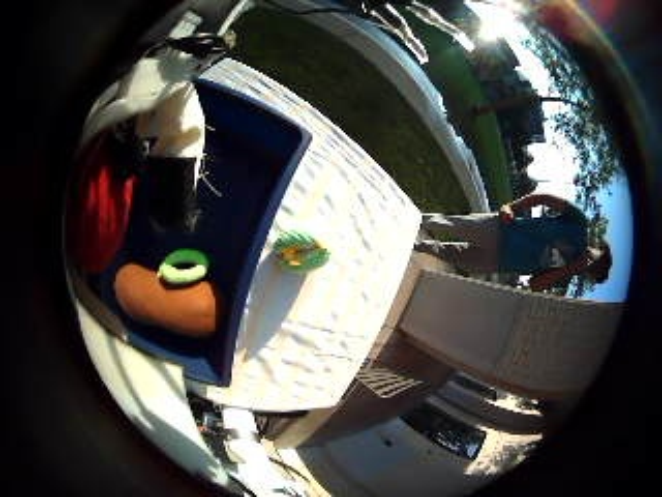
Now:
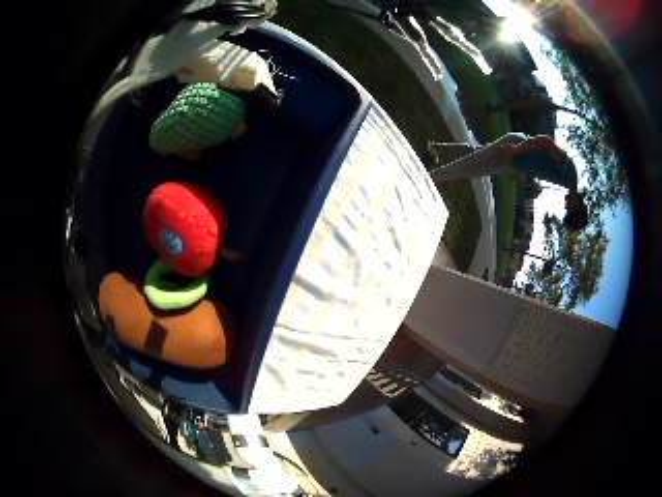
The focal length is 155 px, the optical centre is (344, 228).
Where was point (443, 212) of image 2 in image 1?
[414, 213]
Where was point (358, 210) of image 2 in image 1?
[325, 215]
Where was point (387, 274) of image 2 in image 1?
[360, 270]
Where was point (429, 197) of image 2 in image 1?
[395, 201]
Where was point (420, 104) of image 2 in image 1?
[402, 116]
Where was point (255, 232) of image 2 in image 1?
[242, 234]
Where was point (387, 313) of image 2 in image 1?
[366, 308]
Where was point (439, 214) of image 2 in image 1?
[409, 215]
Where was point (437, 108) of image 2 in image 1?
[420, 117]
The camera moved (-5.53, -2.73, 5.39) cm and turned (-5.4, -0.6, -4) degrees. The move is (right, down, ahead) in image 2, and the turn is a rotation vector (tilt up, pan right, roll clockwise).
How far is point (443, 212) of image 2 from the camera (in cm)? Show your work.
In image 1: (414, 213)
Lens distortion: too large to triangulate
Depth ~ 41.2 cm
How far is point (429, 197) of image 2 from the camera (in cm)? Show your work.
In image 1: (395, 201)
Lens distortion: too large to triangulate
Depth ~ 35.4 cm
